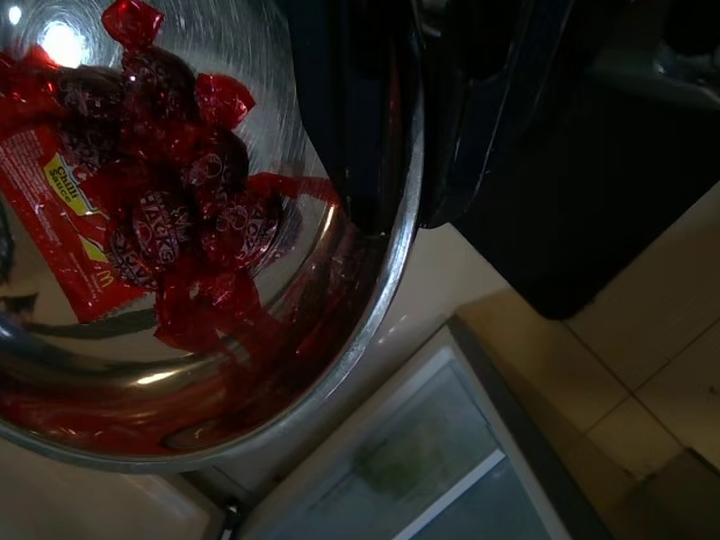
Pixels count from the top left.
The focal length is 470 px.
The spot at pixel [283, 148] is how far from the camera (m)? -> Estimated at 0.134 metres.
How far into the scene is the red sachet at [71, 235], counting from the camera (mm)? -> 144 millimetres, roughly.
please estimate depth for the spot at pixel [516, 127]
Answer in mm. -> Maybe 67 millimetres.
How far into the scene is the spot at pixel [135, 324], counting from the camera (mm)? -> The camera is 155 millimetres from the spot at pixel [135, 324].
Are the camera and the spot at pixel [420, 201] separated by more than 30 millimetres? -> yes
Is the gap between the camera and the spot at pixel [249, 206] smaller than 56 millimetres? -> no
